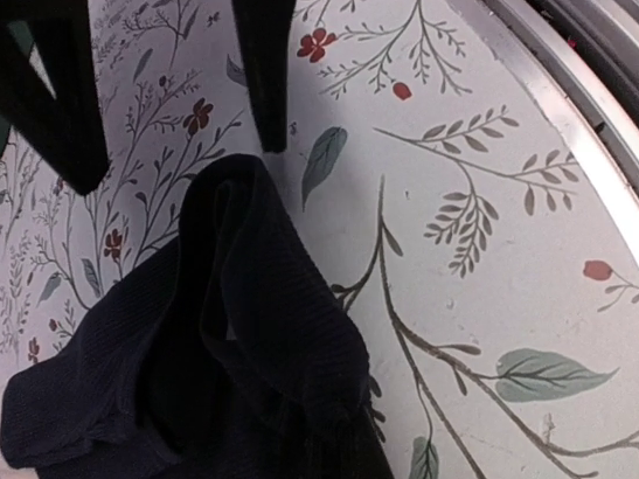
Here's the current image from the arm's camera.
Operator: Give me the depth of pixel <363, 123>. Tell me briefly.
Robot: 5.3 inches or so.
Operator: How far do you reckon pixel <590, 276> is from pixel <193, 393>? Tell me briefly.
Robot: That's roughly 4.8 inches.
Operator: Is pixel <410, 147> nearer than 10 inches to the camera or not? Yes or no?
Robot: yes
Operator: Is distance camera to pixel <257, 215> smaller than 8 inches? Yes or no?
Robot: yes
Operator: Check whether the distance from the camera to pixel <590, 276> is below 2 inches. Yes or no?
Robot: no
